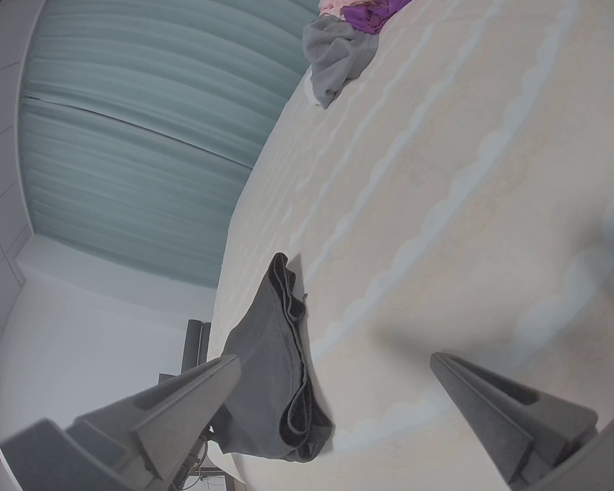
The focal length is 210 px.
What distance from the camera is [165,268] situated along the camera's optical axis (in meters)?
2.168

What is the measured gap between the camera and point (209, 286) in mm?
2473

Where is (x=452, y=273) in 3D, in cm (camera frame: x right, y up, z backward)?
(7.3, -1.4, -9.0)

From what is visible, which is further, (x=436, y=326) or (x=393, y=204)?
(x=393, y=204)

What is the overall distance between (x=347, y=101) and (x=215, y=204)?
1733mm

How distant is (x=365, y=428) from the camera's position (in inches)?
3.95

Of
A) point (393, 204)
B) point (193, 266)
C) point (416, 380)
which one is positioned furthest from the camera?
point (193, 266)

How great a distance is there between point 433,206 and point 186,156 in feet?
5.907

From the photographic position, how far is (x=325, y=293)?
0.183 meters

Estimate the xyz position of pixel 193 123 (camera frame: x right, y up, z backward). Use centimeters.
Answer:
(-82.7, 86.7, -130.4)

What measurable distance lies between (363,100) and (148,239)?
7.741 feet

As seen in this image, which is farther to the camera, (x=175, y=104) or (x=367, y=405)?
(x=175, y=104)

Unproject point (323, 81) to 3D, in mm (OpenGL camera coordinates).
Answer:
(22, 289, -317)

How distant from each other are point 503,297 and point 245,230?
689 millimetres

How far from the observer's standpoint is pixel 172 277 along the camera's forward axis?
2273mm

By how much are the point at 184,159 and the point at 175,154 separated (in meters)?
0.084

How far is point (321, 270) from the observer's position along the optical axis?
20.3 cm

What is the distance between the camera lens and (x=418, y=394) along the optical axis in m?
0.082

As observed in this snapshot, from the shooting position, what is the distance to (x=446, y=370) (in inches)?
2.56

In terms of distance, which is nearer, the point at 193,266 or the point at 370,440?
the point at 370,440

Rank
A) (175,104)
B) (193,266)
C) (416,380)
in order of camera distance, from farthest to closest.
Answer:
(193,266)
(175,104)
(416,380)

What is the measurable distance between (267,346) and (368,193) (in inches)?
7.46

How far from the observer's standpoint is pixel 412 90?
15.4 cm
